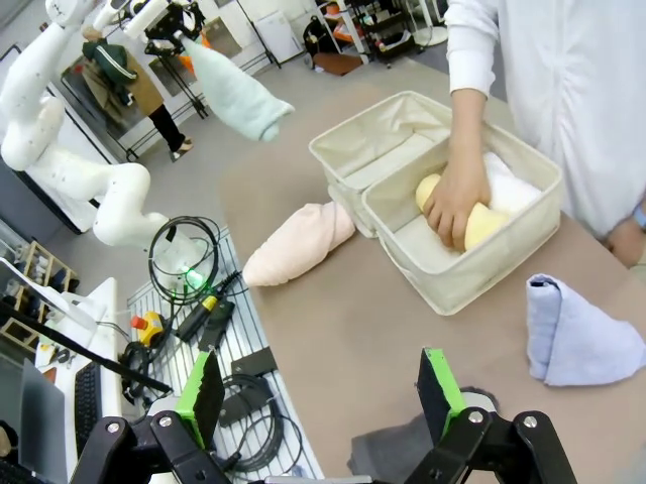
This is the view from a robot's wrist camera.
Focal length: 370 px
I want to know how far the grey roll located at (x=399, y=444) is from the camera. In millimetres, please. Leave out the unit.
420
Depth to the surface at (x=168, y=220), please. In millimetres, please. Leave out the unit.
998
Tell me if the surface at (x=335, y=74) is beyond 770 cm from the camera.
no
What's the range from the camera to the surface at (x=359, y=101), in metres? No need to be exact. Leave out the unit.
1.04
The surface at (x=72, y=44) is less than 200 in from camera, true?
yes
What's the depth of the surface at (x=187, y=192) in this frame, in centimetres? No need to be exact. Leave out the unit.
308
